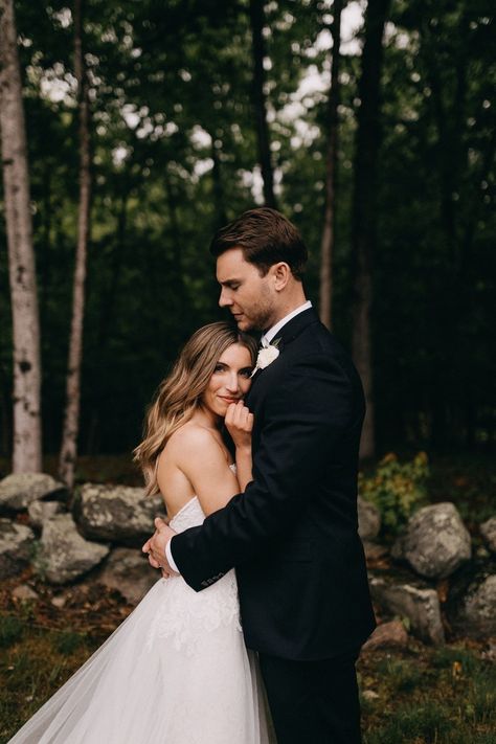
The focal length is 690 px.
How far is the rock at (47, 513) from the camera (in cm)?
639.5
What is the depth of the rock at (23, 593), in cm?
570.3
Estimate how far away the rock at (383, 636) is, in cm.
539.8
